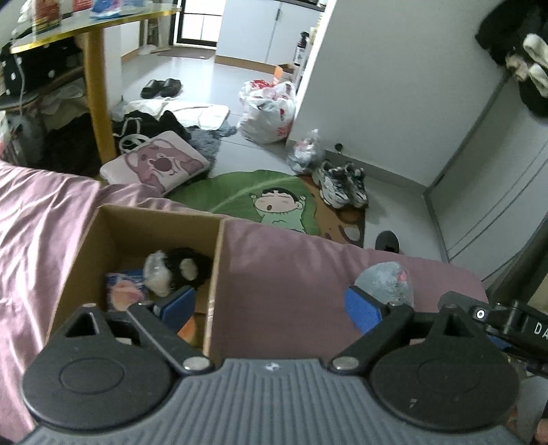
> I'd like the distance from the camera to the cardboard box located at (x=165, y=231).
0.263m
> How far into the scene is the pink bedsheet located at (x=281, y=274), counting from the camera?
0.332m
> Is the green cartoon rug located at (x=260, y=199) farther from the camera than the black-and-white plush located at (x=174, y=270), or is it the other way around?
The green cartoon rug
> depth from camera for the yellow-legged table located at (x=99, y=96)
0.620m
